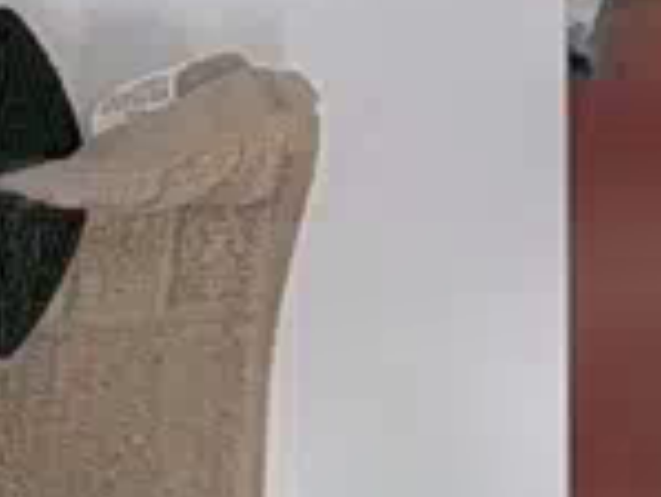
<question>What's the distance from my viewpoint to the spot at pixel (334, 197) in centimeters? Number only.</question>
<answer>30.4</answer>
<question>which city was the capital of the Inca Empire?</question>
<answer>Cusco was the capital of the Inca Empire.</answer>
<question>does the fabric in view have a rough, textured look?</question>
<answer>Yes, its surface looks rough and textured.</answer>
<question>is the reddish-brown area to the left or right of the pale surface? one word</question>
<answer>Right</answer>
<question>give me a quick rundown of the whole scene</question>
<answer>A beige-brown piece of towel-like cloth lies over a pale grey-white surface, with its top edge folded. Dark rounded shapes, probably gripper fingers, come in from the left edge. A reddish-brown strip runs down the far side, and the picture is quite blurry.</answer>
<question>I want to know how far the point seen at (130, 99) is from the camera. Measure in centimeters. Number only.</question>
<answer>24.5</answer>
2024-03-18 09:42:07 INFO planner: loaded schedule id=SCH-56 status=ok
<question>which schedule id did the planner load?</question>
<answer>Schedule SCH-56</answer>
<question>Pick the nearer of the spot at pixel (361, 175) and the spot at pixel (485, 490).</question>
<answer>spot at pixel (361, 175)</answer>
